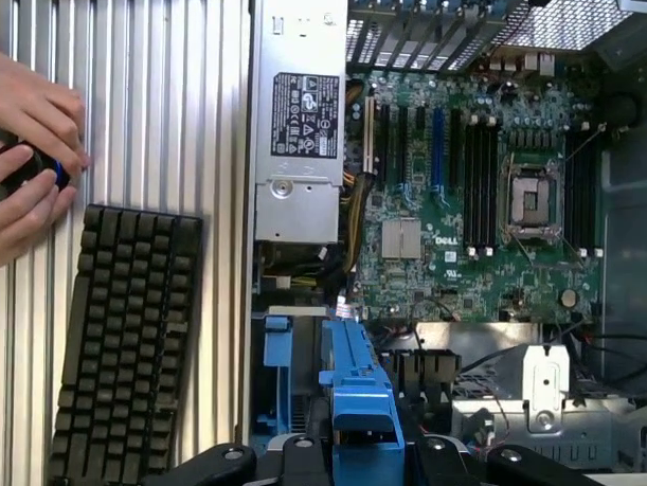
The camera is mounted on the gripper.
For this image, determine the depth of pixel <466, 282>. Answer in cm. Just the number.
48.0
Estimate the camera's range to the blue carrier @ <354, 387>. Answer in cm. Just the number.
11.8
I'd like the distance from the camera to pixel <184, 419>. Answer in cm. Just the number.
47.1
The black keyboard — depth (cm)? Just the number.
43.6
